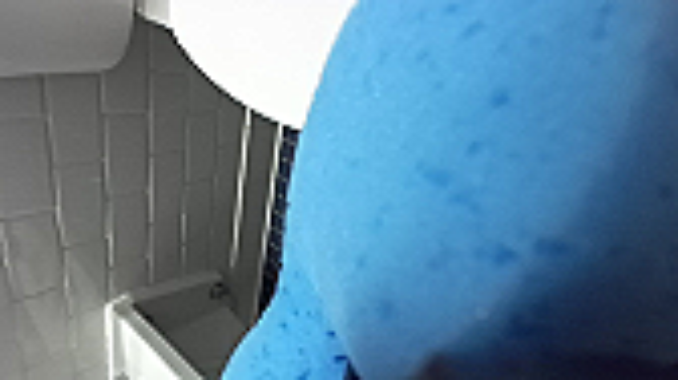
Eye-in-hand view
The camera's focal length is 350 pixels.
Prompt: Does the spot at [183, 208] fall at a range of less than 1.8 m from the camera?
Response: yes

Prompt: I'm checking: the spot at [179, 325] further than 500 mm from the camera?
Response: yes

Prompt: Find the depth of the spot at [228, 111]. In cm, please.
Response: ~81.4 cm

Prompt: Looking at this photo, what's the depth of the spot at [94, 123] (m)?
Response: ~0.620 m

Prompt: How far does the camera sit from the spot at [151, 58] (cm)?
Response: ~64.9 cm

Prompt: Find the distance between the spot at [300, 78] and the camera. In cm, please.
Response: ~25.3 cm

